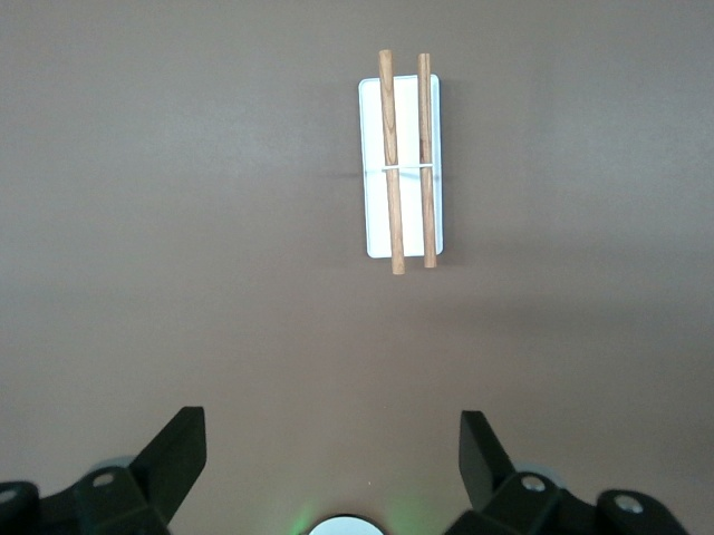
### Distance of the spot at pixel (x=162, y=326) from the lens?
around 66.4 cm

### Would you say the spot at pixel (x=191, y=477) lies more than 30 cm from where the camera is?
no

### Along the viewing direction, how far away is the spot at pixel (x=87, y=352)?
around 68.0 cm

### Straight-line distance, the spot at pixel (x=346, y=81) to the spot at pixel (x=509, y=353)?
around 45.3 cm

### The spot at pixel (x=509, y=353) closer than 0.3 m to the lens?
no

